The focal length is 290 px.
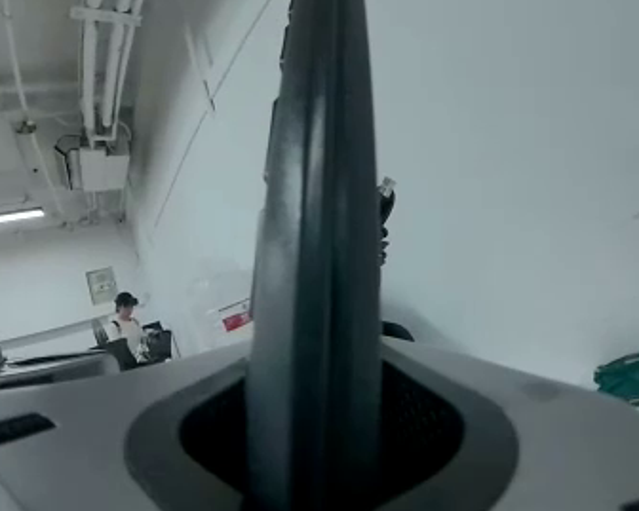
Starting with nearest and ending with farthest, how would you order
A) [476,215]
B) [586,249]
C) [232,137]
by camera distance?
[586,249], [476,215], [232,137]

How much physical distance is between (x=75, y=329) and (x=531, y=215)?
687.1 centimetres

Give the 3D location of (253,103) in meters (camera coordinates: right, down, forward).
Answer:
(-0.255, -0.574, 0.980)

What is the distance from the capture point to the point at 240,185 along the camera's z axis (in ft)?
3.918

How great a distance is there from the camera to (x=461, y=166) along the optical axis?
517mm

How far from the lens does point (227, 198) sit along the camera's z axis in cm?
132.0

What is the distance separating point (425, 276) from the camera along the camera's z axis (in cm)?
65.5

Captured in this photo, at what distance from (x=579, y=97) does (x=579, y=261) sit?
27.4 centimetres

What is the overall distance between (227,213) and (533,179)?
1.251 meters

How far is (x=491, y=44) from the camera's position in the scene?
0.385 m

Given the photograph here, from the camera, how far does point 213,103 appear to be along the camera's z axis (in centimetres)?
120.9

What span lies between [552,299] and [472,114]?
379 mm

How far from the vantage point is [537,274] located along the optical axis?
0.463 metres

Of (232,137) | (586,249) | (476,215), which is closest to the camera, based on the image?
(586,249)

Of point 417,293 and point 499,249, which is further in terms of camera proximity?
point 417,293

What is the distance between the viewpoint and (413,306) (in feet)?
2.307

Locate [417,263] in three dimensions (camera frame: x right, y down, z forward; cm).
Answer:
(23.0, 2.2, 66.2)

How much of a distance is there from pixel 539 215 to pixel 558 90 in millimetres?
219

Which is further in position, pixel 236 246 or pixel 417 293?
pixel 236 246

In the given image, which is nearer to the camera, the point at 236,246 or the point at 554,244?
the point at 554,244

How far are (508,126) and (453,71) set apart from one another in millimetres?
157

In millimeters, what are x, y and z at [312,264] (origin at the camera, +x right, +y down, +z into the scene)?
(-2, 3, 77)

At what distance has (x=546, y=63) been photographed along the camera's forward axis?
332mm
